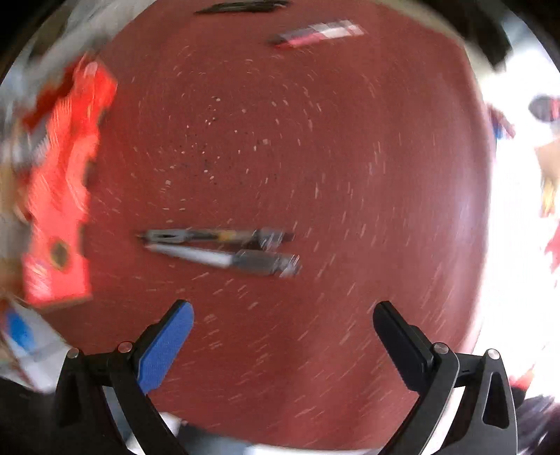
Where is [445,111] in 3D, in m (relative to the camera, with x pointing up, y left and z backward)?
(0.163, -0.208, -0.179)

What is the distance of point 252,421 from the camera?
16.1 cm

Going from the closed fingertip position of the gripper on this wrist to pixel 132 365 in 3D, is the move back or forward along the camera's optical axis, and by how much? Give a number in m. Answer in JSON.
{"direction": "back", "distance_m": 0.074}

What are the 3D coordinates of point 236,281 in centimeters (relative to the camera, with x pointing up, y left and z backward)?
(-3.4, 3.7, -17.0)

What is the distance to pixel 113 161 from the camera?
0.17 m

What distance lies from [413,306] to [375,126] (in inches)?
6.97

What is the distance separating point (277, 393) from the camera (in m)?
0.16

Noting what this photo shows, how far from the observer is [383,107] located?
7.01 inches

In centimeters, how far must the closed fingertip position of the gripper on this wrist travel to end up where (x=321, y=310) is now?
5.5

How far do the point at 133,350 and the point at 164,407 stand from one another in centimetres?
19.2

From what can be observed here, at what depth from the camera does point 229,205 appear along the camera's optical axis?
0.17 m

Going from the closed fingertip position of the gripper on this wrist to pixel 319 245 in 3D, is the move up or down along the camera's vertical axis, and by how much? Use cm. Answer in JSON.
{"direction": "up", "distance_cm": 3.1}

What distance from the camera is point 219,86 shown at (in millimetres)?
178

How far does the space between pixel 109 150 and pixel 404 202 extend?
1.051 ft

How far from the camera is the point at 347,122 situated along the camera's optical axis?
6.95 inches

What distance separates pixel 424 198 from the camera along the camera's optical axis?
0.570 ft

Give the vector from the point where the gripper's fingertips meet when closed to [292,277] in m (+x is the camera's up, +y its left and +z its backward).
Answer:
(0.006, -0.007, -0.041)

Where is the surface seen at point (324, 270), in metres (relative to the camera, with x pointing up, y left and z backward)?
(-0.025, -0.034, -0.170)

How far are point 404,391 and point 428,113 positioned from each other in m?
0.32

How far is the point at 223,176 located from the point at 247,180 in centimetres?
2.1

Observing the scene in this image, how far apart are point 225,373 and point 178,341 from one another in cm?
10.8

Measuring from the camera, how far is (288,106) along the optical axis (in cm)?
17.7
